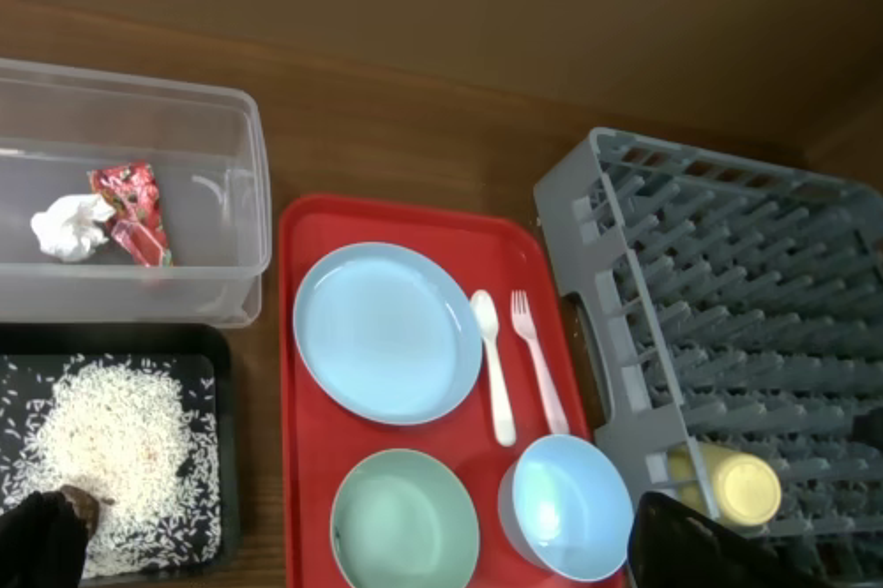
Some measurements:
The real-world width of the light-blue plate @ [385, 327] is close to 183 mm.
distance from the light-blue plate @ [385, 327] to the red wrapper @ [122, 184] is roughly 274 mm
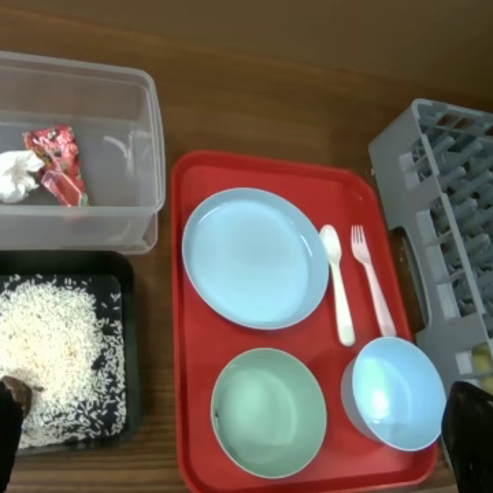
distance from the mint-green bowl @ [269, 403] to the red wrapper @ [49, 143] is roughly 385 mm
